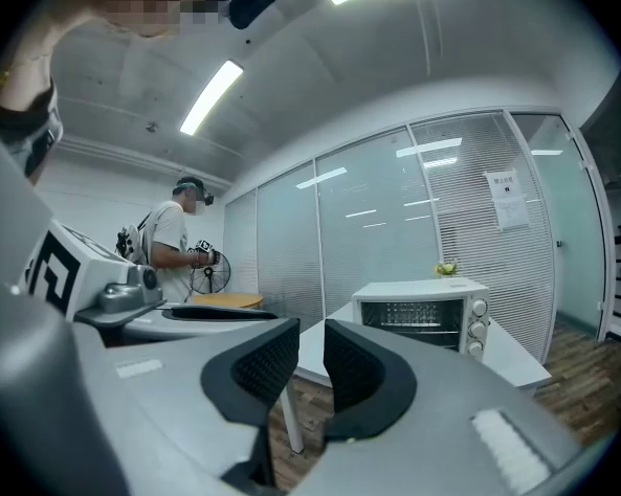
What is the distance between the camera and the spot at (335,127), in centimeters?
Approx. 164.5 centimeters.
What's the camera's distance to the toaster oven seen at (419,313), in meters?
Approx. 0.587 meters.
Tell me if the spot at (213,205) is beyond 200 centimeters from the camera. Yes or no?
Yes.
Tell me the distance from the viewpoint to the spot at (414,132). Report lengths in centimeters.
Approx. 113.7 centimeters.
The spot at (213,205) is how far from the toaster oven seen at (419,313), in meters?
Approx. 3.631 meters.
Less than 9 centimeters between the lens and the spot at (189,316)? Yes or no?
No.
